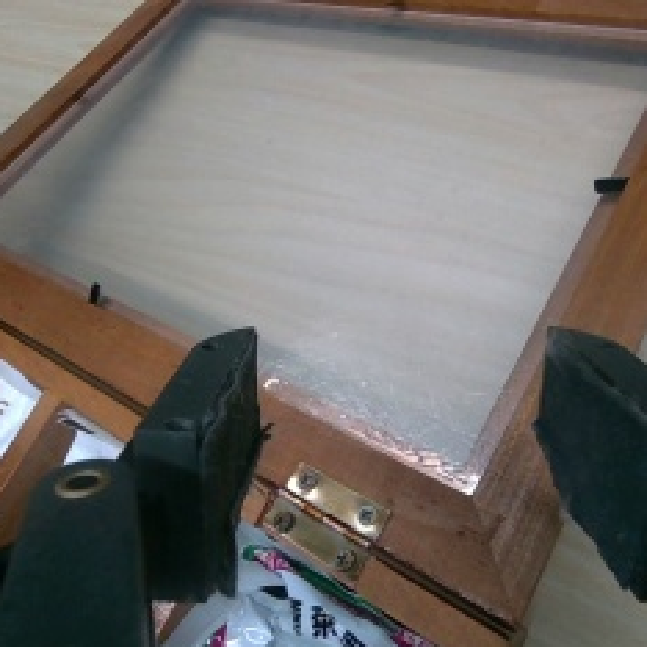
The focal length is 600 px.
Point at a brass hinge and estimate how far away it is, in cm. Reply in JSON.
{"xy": [322, 518], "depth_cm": 12.5}
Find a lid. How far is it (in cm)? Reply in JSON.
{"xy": [305, 170], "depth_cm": 23.4}
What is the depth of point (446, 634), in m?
0.109
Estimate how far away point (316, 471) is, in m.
0.132
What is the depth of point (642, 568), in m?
0.072
